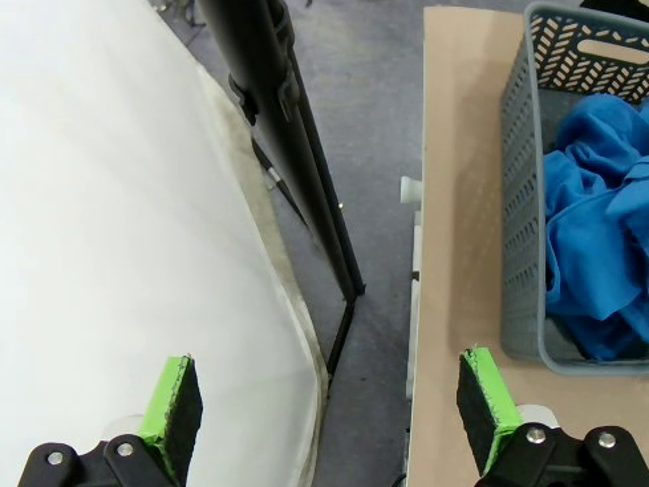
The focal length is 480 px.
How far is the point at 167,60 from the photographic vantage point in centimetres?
112.8

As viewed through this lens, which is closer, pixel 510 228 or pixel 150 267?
pixel 510 228

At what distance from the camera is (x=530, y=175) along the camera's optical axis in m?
0.341

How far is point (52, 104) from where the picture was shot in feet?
1.622

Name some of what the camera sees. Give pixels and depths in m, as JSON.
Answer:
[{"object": "blue tops", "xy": [621, 238], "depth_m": 0.304}]

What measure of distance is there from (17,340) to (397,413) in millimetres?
1080

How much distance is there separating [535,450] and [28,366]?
360 millimetres

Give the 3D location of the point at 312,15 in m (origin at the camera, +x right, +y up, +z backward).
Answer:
(-0.050, 0.790, -1.546)

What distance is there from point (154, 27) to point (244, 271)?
69.9 centimetres

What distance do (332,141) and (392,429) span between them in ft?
2.794

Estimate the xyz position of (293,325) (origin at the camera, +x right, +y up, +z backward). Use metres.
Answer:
(-0.076, -0.203, -1.178)

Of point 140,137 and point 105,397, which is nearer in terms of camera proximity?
point 105,397

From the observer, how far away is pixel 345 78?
58.23 inches

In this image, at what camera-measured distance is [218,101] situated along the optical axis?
1.467 metres

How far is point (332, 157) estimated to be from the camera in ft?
4.677

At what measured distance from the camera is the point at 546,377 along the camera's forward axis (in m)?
0.403

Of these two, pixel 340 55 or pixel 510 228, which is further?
pixel 340 55

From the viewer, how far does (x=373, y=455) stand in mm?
1214
